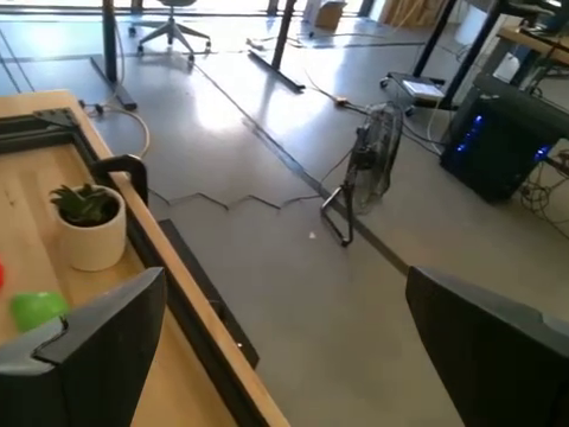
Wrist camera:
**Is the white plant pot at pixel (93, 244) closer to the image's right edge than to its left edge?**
no

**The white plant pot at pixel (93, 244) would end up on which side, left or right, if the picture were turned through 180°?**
right

